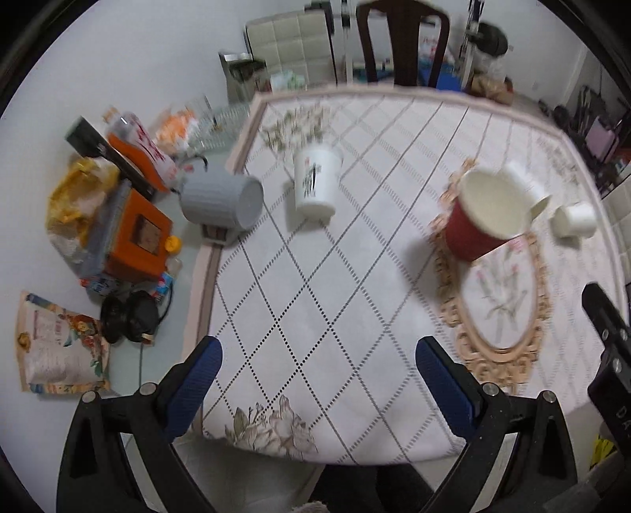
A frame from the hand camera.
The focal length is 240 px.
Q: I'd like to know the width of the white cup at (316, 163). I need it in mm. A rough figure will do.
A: 56 millimetres.
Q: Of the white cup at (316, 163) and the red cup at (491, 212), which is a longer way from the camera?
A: The white cup.
